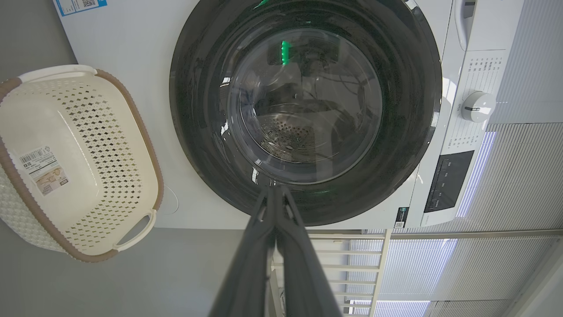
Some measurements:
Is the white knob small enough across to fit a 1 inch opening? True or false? false
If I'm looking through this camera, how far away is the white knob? ~14.2 inches
